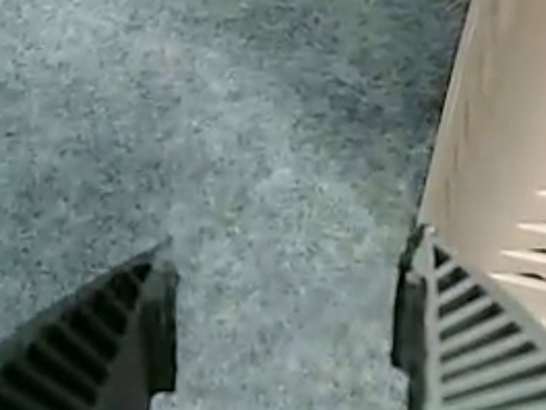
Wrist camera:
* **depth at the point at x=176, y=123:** 234 millimeters
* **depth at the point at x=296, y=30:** 244 millimeters
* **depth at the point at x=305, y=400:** 209 millimeters
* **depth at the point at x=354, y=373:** 211 millimeters
